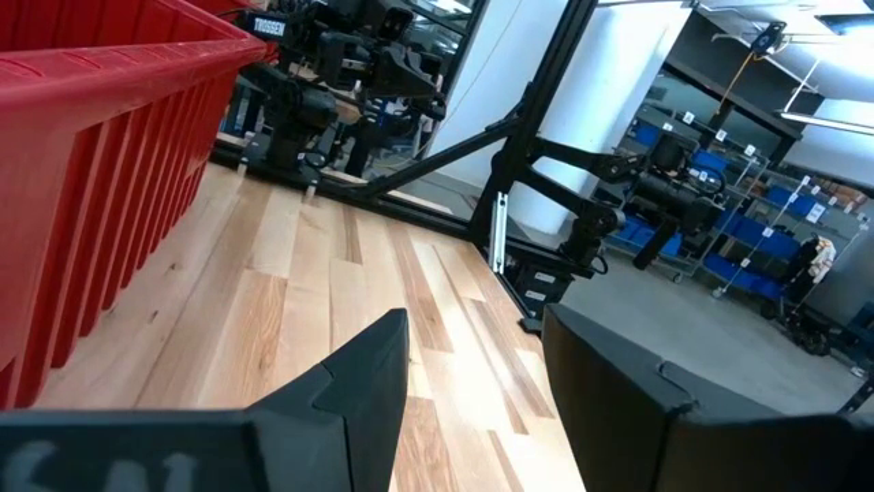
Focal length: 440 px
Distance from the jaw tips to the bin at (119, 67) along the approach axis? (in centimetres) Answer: 8.3 cm
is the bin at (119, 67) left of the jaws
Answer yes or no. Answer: Yes
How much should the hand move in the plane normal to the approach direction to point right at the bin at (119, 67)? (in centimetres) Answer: Left: 13.2 cm; up: 6.4 cm
